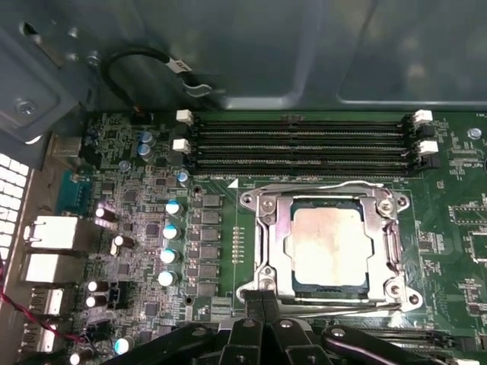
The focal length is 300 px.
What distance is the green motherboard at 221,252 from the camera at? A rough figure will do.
In this image, the depth of the green motherboard at 221,252 is roughly 18 cm.
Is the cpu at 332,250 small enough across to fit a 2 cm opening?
no
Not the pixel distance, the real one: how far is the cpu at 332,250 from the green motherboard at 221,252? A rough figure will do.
A straight line from the cpu at 332,250 to the green motherboard at 221,252 would be 6 cm long.
